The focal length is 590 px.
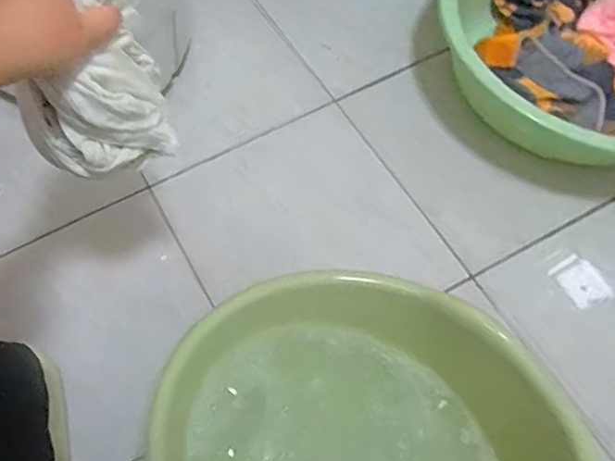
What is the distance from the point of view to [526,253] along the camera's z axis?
33.10 inches

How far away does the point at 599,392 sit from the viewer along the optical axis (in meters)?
0.794

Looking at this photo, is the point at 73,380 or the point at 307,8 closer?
the point at 73,380

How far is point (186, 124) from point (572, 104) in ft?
1.730

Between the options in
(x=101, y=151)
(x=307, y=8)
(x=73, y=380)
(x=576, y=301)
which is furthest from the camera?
(x=307, y=8)

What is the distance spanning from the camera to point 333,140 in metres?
0.867

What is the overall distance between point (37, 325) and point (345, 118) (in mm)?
519

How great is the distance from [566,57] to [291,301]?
1.866ft

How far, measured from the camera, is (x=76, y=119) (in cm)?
42.1

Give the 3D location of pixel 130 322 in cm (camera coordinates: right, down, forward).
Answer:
(-22.6, 11.6, 72.4)

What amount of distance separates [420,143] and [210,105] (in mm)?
315

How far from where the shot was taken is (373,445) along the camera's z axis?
2.010 feet

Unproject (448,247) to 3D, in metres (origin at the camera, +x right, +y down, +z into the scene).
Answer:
(0.170, 0.018, 0.814)

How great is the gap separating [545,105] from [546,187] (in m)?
0.114

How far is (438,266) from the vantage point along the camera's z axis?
0.808 metres

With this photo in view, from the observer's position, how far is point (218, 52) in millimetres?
901

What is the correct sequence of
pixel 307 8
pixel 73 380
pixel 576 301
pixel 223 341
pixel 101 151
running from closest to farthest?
pixel 101 151 < pixel 223 341 < pixel 73 380 < pixel 576 301 < pixel 307 8

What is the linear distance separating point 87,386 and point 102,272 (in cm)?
14.4

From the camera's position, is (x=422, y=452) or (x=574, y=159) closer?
(x=422, y=452)

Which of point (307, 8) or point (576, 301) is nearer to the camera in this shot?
point (576, 301)

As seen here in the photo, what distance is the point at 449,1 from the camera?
850 millimetres

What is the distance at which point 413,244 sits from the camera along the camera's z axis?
0.814 meters

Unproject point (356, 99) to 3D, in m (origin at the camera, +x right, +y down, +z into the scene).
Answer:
(0.066, -0.200, 0.909)
